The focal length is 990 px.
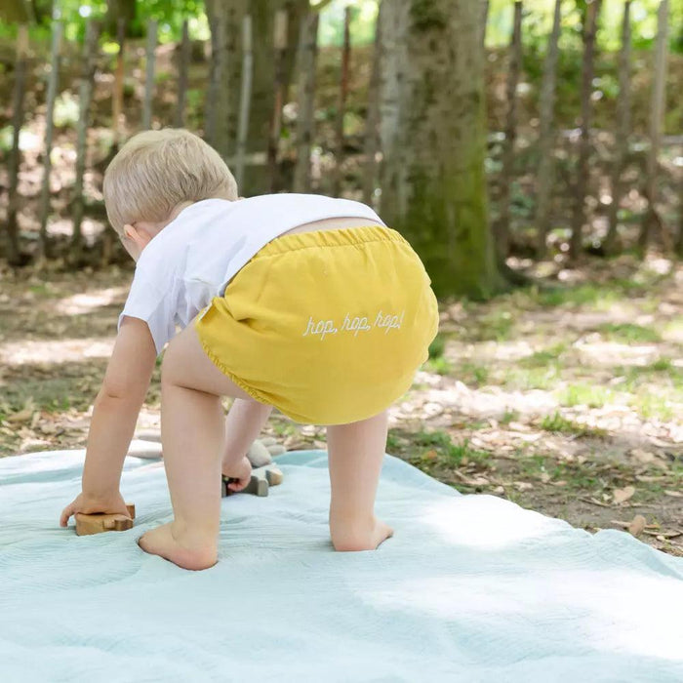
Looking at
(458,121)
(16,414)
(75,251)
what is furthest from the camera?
(75,251)

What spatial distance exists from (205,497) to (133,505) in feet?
1.61

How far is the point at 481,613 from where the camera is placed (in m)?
1.87

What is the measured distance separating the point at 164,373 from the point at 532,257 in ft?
24.0

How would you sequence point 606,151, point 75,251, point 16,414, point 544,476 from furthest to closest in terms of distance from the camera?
1. point 606,151
2. point 75,251
3. point 16,414
4. point 544,476

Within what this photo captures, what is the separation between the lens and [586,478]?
127 inches

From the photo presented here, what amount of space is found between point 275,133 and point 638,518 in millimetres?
5715

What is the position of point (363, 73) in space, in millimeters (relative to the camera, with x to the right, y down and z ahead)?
(256, -3127, 11500)

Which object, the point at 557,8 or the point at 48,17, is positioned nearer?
the point at 557,8

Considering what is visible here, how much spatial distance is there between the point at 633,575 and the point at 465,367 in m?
2.80

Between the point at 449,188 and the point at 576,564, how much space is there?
16.4 feet

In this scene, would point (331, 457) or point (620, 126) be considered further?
point (620, 126)

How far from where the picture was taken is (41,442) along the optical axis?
3.61m

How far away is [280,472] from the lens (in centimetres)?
293

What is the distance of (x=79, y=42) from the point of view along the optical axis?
1140 centimetres

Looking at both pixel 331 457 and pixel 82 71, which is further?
pixel 82 71

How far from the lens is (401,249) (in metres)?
2.15

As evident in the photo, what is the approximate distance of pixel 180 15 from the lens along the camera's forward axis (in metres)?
12.3

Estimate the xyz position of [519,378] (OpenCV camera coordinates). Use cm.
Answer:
(84, 17, 463)

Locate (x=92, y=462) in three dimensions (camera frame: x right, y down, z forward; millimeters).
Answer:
(-573, 279, 2264)

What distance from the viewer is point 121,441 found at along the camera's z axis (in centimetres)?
224

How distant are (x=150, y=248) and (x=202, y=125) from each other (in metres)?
9.22

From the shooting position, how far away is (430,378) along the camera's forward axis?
15.5 feet
